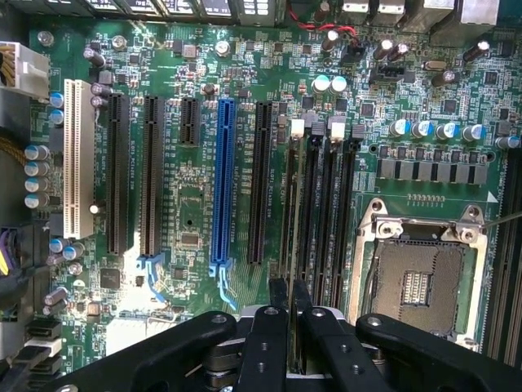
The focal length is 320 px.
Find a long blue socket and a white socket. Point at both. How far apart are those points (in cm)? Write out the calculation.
Long blue socket: at (221, 179), depth: about 17.9 cm
White socket: at (76, 159), depth: about 16.9 cm
Gap in the image plane: about 7.7 cm
Depth gap = 17.9 - 16.9 = 1.0 cm
Distance = sqrt(gap in the image plane^2 + depth gap^2) = sqrt(7.7^2 + 1.0^2) = 7.8 cm
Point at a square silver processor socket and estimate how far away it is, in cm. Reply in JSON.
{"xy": [419, 278], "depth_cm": 18.6}
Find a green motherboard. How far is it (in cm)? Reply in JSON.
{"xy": [187, 204], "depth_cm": 18.6}
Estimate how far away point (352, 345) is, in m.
0.084
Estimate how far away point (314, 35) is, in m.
0.175
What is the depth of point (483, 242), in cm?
18.2
